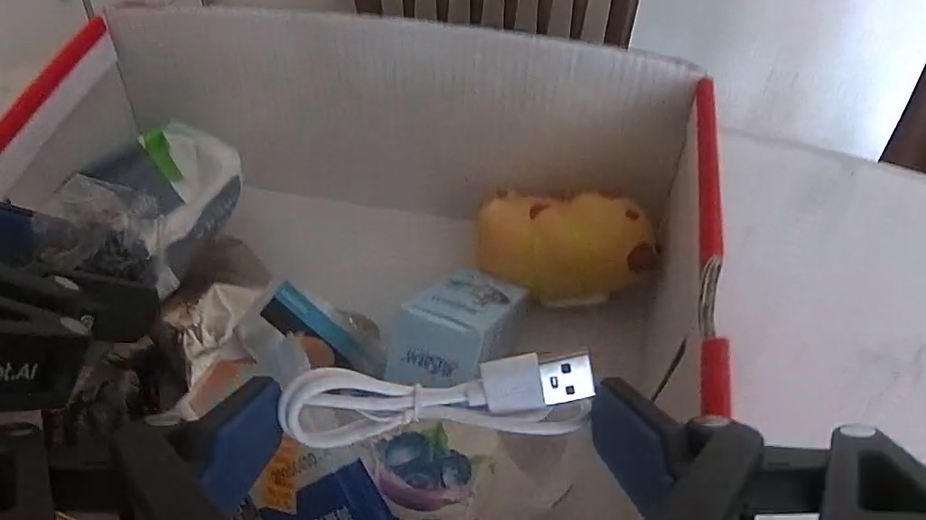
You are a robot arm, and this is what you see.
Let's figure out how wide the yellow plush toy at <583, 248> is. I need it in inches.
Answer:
1.7 in
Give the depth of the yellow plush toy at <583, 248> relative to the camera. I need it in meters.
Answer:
0.262 m
